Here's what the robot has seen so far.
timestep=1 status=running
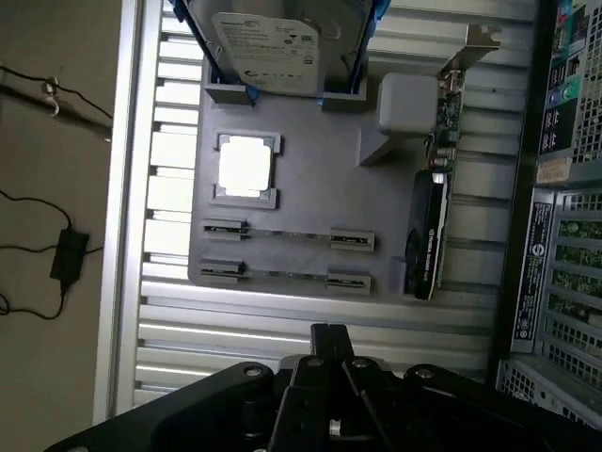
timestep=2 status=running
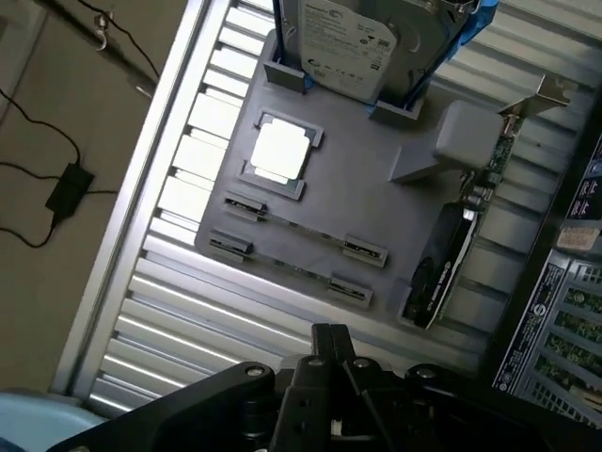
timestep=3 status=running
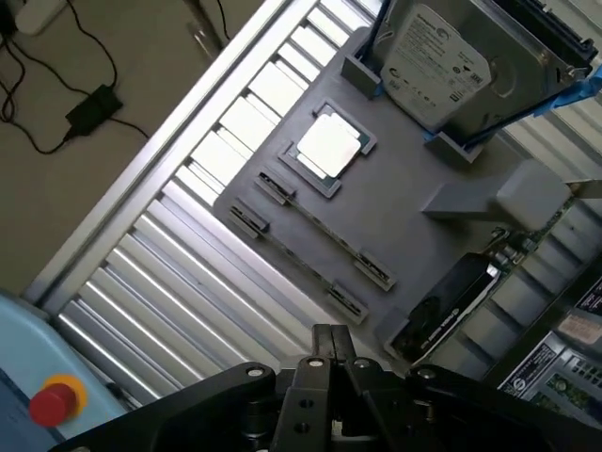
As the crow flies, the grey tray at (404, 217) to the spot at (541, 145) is 13.9 centimetres.
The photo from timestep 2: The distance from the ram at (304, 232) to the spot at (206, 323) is 12.6 centimetres.
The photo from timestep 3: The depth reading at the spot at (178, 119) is 32.8 centimetres.
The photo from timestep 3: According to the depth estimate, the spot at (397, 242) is 32.0 centimetres from the camera.
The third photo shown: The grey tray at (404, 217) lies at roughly 32.0 centimetres from the camera.
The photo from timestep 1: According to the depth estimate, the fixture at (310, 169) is 32.4 centimetres from the camera.
